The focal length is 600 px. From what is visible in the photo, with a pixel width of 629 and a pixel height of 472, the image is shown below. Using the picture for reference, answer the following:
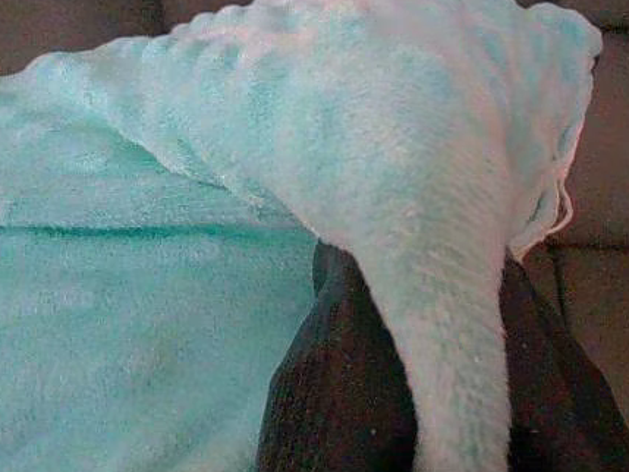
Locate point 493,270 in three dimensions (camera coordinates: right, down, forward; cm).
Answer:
(2.0, 0.4, 6.5)

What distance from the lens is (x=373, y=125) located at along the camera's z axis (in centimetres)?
7.0

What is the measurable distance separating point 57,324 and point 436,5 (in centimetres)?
9.7

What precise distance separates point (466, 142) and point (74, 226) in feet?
0.271

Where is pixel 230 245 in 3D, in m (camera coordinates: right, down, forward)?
(-0.016, 0.002, 0.117)

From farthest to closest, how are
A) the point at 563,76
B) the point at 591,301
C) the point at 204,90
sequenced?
the point at 591,301
the point at 563,76
the point at 204,90

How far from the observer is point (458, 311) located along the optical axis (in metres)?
0.063

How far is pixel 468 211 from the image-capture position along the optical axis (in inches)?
2.54

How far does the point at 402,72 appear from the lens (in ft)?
0.250

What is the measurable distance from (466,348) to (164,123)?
7.6cm

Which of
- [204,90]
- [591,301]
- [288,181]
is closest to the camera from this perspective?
[288,181]

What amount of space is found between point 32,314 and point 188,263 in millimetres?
28

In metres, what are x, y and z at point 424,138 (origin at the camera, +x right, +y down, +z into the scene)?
(0.013, -0.011, 0.066)

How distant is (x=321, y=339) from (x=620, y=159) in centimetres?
61.5

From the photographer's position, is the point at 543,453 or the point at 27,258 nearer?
the point at 543,453

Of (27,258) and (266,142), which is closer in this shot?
(266,142)

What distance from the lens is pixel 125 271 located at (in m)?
0.115

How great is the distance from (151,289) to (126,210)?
1.7 centimetres

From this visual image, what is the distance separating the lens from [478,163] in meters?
0.067

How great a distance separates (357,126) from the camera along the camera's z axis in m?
0.071

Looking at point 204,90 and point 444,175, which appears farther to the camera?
point 204,90

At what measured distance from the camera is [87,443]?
0.319ft

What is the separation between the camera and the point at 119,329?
10.7 cm
